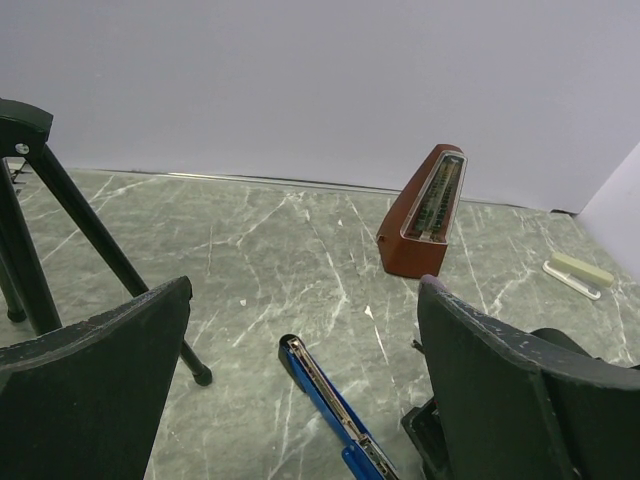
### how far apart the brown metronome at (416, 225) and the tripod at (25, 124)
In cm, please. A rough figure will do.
50 cm

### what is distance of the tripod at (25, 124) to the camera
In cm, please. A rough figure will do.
About 20 cm from the camera.

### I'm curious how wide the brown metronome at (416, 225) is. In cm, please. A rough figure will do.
My estimate is 10 cm.

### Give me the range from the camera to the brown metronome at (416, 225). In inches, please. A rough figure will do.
Close to 23 in.

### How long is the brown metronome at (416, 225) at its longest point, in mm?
That's around 206 mm.

